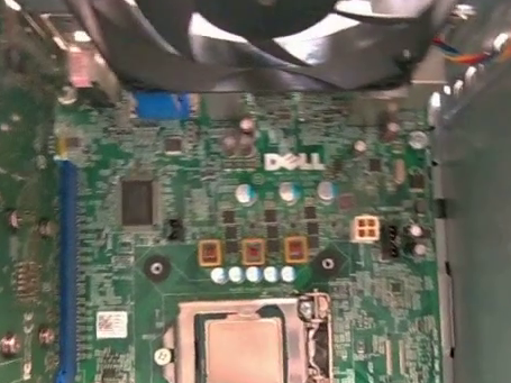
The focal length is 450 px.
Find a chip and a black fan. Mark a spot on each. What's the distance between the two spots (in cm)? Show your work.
Chip: at (297, 245), depth ≈ 19.5 cm
Black fan: at (144, 33), depth ≈ 13.0 cm
Offset across the image ≈ 7.7 cm
Depth offset = 19.5 - 13.0 = 6.5 cm
Straight-line distance = √(offset across the image² + depth offset²) = √(7.7² + 6.5²) = 10.1 cm
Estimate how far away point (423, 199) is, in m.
0.20
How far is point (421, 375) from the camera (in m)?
0.20
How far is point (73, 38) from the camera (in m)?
0.17
